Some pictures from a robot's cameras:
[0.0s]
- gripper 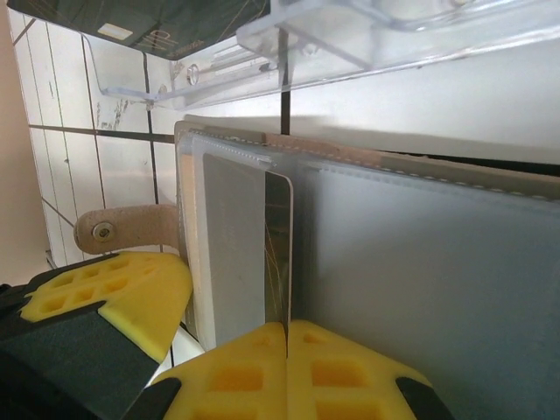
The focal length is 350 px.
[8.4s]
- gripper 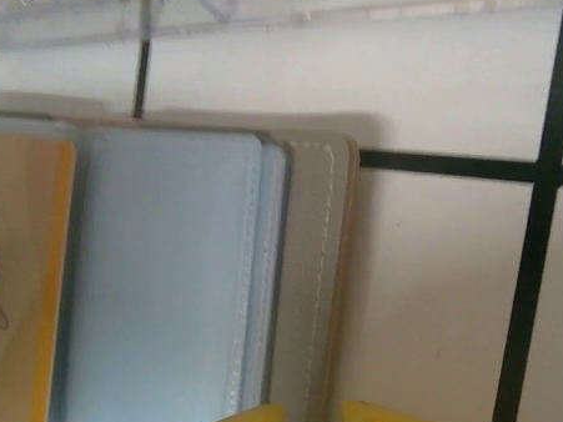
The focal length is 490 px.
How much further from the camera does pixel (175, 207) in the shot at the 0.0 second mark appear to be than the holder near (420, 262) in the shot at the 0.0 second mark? approx. 0.094 m
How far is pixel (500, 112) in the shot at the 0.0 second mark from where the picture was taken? approx. 0.062 m
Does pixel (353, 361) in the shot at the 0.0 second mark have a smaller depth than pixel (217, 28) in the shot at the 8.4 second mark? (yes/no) yes
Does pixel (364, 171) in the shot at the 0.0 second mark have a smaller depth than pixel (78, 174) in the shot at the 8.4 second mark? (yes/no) yes
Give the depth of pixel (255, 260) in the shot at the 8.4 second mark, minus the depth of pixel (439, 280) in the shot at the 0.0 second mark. 0.030 m
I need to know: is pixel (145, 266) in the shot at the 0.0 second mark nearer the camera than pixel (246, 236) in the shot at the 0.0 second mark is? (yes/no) no
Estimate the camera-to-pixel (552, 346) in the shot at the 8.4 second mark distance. approx. 0.079 m
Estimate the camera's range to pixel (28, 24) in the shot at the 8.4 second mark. approx. 0.159 m
